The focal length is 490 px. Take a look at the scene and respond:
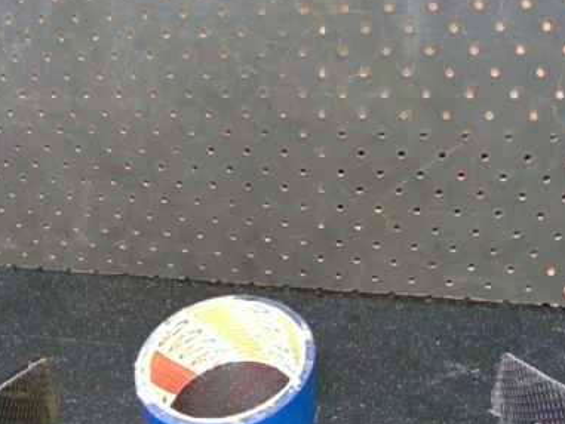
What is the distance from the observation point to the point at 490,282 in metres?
0.336

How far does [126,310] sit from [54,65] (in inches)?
7.14

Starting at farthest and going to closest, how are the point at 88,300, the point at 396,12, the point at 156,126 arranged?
the point at 88,300 → the point at 156,126 → the point at 396,12

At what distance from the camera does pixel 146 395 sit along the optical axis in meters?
0.227

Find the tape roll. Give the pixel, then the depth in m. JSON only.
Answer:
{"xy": [230, 387], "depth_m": 0.289}

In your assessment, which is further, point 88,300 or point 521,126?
point 88,300

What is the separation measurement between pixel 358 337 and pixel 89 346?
18.0 centimetres

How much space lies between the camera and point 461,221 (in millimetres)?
324

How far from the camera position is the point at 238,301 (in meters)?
0.275

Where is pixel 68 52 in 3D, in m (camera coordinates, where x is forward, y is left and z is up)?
(0.331, 0.147, 0.110)

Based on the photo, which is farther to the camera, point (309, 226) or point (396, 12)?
point (309, 226)

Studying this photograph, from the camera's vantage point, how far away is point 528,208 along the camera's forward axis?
31.3cm

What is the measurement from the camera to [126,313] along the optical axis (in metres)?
0.351

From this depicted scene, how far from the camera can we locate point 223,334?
11.40 inches

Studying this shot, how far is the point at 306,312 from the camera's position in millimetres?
344

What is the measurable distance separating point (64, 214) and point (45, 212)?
0.056ft

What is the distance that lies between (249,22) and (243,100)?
48 millimetres

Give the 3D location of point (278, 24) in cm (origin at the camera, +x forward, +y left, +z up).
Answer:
(30.0, 0.3, 11.6)
